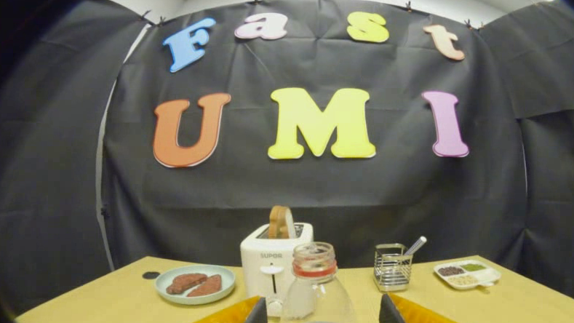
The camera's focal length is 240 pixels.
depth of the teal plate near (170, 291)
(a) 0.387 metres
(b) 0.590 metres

a

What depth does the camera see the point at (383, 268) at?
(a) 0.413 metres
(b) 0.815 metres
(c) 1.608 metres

a

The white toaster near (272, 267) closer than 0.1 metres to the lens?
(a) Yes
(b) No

b

